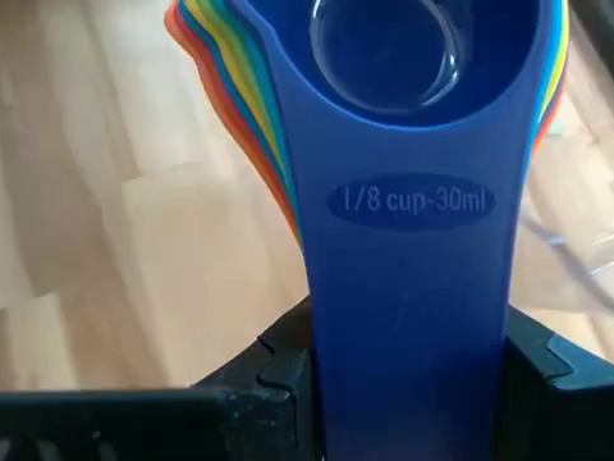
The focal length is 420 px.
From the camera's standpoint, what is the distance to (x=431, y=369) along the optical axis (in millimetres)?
71

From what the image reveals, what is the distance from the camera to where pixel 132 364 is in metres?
0.221

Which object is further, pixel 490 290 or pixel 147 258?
pixel 147 258

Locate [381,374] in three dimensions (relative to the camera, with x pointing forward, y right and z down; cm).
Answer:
(7.2, 1.3, 2.5)

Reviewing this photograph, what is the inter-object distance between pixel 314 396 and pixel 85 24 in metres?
0.288

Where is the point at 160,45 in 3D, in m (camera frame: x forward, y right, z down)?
(0.268, -0.090, -0.115)

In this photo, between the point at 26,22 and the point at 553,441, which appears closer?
the point at 553,441

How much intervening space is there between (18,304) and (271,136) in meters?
0.219

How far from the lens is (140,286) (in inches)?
9.09

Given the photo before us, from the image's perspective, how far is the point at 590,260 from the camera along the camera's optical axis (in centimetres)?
22.7

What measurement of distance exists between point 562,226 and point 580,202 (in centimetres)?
2.0

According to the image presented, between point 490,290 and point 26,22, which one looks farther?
point 26,22

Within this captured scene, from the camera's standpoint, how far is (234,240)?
9.31 inches

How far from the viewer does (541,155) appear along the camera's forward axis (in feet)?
0.801

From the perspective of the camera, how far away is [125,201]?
0.243m

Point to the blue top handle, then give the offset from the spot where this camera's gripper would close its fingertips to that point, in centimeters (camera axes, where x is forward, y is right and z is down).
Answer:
(404, 319), offset (-3.9, -0.7, -0.4)

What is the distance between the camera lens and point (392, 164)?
64mm
